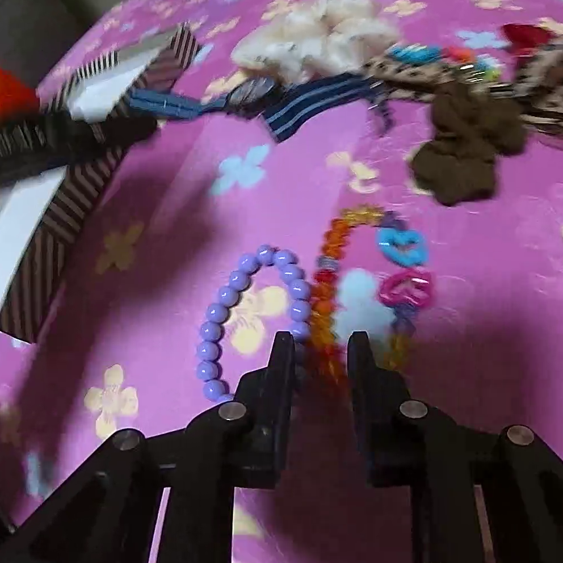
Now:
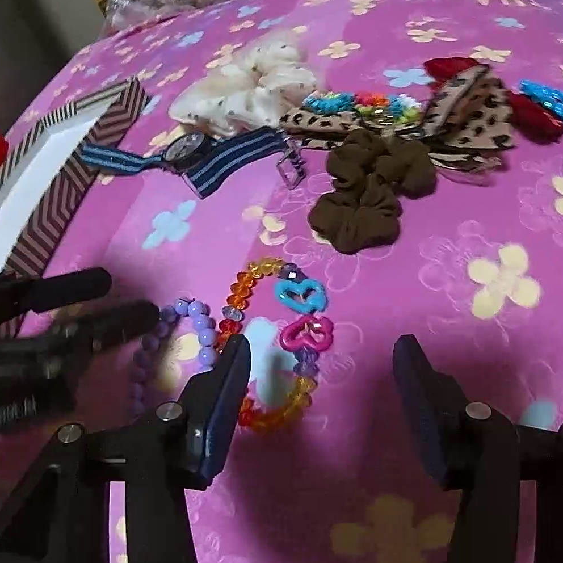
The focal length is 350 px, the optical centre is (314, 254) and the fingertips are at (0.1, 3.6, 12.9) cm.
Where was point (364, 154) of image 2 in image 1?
[464, 106]
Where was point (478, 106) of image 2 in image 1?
out of view
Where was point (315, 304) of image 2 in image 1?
[417, 257]
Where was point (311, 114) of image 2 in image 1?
[397, 63]
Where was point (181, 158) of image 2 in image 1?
[250, 101]
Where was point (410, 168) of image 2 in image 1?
[510, 124]
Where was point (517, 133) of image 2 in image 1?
out of view
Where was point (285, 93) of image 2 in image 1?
[366, 41]
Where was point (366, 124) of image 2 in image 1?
[457, 78]
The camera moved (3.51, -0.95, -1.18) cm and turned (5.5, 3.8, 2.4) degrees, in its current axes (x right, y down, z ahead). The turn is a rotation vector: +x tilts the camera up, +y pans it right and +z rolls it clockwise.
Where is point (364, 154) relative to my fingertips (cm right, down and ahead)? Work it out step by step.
Same point in image 1: (464, 106)
Lens distortion: too large to triangulate
Depth ≈ 17.1 cm
Right of the camera ≈ 2.5 cm
Down from the camera ≈ -5.1 cm
From the fingertips = (right, down, depth) - fingertips = (2.5, -5.1, 17.1) - (0.1, 3.6, 12.9) = (2.4, -8.7, 4.2) cm
Would closing now pinch that exact spot? no
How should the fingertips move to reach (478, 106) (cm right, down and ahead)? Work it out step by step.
Same point in image 1: out of view, so can't triangulate
Depth ≈ 16.1 cm
Right of the camera ≈ 8.8 cm
Down from the camera ≈ -7.9 cm
From the fingertips = (right, down, depth) - fingertips = (8.8, -7.9, 16.1) - (0.1, 3.6, 12.9) = (8.7, -11.5, 3.2) cm
Would closing now pinch that exact spot? no
